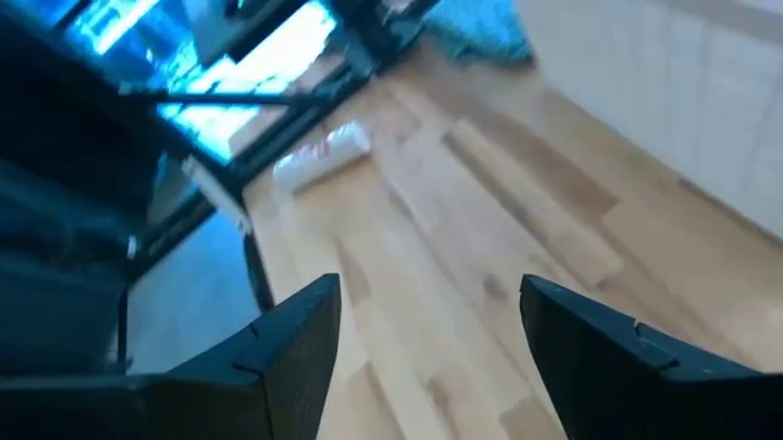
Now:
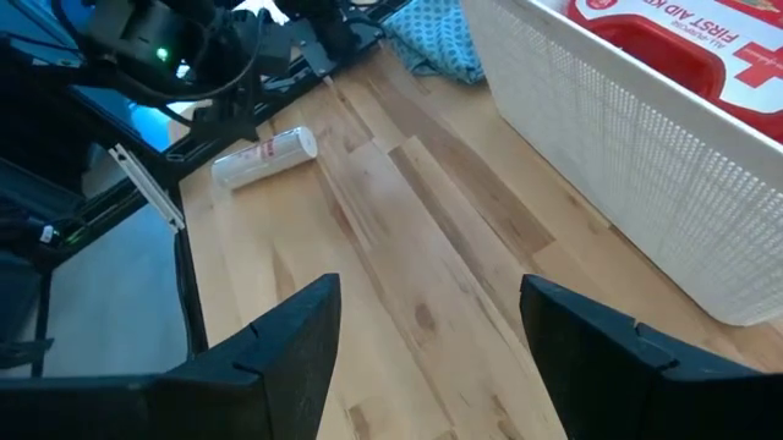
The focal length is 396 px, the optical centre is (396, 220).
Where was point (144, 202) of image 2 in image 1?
[214, 210]
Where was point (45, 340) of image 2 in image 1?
[126, 360]
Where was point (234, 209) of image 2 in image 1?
[297, 208]
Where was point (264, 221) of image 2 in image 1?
[326, 216]
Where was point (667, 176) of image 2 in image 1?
[742, 105]
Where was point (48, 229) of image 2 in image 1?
[132, 244]
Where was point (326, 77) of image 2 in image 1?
[371, 77]
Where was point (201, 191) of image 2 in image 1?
[265, 194]
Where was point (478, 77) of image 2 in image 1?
[524, 53]
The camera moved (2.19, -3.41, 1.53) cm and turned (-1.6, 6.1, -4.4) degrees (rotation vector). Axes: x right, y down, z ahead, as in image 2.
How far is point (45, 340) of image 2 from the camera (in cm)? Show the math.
Match in image 1: (126, 360)
Lens distortion: small
Corrected for the turn = (126, 360) rotated by (1.6, -6.1, 4.4) degrees = (51, 335)
Disparity in x = 51 - 45 = 6 px, too small to triangulate
Depth ~ 193.2 cm
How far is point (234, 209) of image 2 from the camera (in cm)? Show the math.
Match in image 1: (297, 208)
Lens distortion: small
Corrected for the turn = (297, 208) rotated by (1.6, -6.1, 4.4) degrees = (252, 187)
Disparity in y = 187 - 209 = -22 px
Pixels from centre = 187 - 220 = -33 px
Depth = (focal length * move down - pixels from centre * move ahead) / disparity = (396 * (-3.41) - (-33) * 1.53) / (-22) = (-1350.36 - (-50.49)) / (-22) = -1299.87 / (-22) = 59.1 cm
